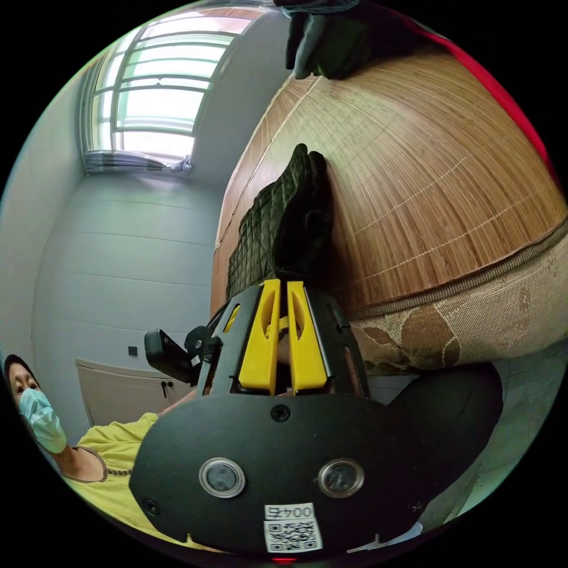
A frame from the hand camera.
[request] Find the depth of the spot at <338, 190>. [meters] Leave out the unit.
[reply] 0.24
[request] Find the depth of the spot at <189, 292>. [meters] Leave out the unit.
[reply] 1.69
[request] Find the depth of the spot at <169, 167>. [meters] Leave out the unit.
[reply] 1.62
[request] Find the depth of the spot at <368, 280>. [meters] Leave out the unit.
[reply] 0.18
